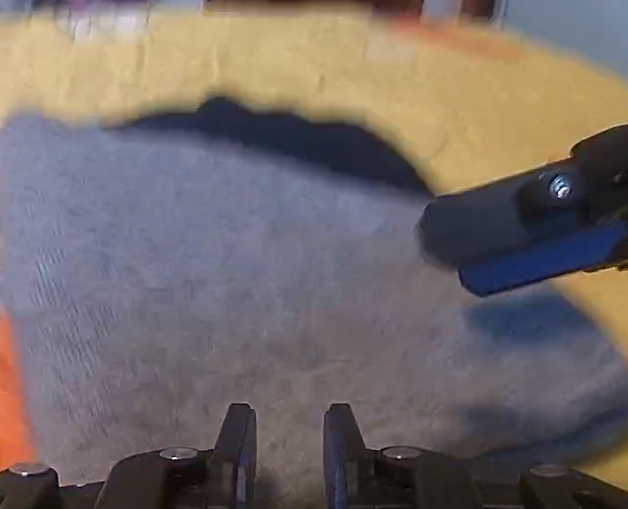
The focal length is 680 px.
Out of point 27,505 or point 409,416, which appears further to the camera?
point 409,416

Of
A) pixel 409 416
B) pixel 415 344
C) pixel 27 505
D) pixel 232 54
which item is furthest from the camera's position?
pixel 232 54

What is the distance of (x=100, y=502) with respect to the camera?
0.084m

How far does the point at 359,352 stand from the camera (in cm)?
20.8

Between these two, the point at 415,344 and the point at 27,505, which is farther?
the point at 415,344

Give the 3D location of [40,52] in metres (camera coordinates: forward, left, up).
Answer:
(0.527, 0.230, 0.172)

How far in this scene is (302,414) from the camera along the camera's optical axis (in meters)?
0.183

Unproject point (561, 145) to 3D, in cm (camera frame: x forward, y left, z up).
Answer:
(50.7, -19.4, 8.5)

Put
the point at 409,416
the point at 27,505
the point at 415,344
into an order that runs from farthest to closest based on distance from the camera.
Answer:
1. the point at 415,344
2. the point at 409,416
3. the point at 27,505

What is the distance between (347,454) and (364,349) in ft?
0.321

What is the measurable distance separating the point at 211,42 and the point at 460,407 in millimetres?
500

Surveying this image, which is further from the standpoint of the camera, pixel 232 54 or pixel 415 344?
pixel 232 54

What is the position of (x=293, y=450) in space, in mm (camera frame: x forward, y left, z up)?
(172, 5, -51)

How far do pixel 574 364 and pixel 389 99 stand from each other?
0.365m

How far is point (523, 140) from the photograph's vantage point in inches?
19.68

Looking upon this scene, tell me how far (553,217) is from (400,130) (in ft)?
1.092

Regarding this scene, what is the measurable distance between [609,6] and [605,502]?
1.334 meters

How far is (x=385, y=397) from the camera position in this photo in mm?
192

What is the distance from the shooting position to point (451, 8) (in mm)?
2570

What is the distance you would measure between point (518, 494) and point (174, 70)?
1.638 ft

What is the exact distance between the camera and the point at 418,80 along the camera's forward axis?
597 millimetres

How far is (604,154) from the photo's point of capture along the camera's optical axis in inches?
5.44

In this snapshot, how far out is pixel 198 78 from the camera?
1.711 feet
